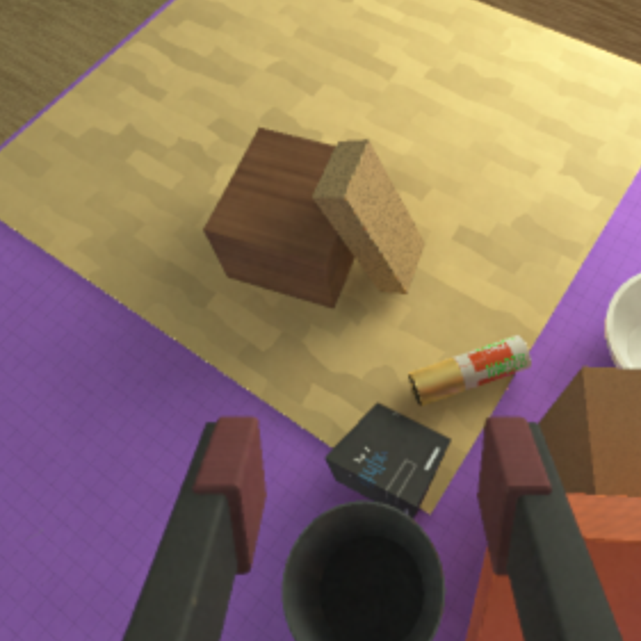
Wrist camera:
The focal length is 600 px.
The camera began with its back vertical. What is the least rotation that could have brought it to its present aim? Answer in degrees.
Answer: 64
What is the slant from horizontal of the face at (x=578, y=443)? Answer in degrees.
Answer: 90
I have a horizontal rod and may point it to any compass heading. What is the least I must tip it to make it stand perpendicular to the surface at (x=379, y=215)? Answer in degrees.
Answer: 22
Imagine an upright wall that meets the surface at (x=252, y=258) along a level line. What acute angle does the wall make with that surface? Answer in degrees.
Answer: 0
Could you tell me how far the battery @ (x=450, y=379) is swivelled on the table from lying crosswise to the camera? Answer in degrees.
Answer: 17
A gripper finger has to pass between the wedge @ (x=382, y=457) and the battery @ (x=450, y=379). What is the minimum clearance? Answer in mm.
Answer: 9
